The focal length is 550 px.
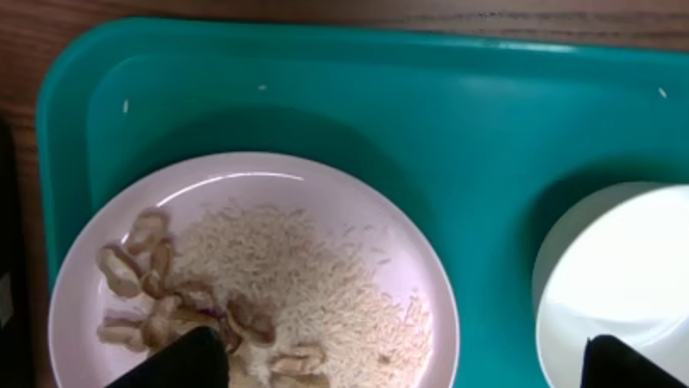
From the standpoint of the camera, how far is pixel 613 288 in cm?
26.8

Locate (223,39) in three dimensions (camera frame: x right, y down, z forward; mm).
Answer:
(-51, -65, 238)

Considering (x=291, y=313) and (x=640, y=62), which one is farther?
(x=291, y=313)

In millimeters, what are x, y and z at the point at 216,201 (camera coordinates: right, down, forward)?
(-58, 3, 262)

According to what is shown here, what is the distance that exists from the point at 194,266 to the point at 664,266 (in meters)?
0.229

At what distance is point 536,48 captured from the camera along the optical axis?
0.754 ft

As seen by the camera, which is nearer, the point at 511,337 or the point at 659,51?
the point at 659,51

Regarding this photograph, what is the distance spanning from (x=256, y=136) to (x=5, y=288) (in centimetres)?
12.9

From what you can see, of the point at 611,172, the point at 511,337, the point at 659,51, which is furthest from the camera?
the point at 511,337

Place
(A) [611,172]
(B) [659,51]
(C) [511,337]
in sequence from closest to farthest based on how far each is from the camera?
1. (B) [659,51]
2. (A) [611,172]
3. (C) [511,337]

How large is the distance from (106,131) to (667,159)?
0.264 meters

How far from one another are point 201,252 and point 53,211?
0.064 m

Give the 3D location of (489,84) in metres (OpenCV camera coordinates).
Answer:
(0.067, -0.050, 0.246)

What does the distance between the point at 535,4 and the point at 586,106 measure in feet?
0.175

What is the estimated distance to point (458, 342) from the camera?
259mm

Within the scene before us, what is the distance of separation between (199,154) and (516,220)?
0.153 meters

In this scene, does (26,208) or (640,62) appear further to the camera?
(26,208)

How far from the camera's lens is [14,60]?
256 millimetres

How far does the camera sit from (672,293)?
0.268 metres

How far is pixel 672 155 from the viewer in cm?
25.2

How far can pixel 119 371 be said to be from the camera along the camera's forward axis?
0.285 m

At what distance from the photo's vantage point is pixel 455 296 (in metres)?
0.278

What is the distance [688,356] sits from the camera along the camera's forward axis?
0.862ft
